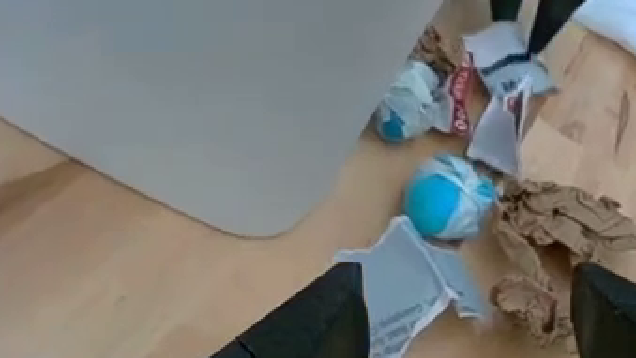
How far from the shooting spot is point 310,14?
20.0cm

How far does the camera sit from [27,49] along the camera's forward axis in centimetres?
26.2

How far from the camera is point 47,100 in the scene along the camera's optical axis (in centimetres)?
28.0

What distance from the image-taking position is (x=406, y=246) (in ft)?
0.977

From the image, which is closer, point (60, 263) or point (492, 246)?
point (60, 263)

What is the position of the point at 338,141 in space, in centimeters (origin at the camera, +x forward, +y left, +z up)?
(25.9, -0.9, 1.6)

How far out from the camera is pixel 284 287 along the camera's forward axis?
0.297m

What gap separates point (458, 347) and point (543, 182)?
128 mm

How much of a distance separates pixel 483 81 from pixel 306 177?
0.739 ft

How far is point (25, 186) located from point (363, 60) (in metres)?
0.167

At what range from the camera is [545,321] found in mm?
286

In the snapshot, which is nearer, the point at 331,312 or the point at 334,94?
the point at 331,312

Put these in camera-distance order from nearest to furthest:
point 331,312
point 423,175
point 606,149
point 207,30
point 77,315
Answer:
1. point 331,312
2. point 207,30
3. point 77,315
4. point 423,175
5. point 606,149

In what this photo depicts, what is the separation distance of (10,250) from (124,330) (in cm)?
5.7

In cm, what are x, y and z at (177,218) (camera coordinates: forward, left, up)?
(30.4, 6.5, -1.9)

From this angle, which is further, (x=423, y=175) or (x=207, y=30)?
(x=423, y=175)

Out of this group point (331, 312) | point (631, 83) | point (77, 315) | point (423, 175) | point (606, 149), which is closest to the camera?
point (331, 312)

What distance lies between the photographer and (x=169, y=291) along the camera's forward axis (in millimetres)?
280

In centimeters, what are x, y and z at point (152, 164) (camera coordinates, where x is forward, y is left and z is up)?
(28.5, 7.2, 0.7)

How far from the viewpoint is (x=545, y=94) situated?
473 mm

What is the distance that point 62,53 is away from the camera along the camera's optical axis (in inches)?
10.04

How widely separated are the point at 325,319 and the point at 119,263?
219 millimetres

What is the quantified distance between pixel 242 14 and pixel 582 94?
1.242 feet
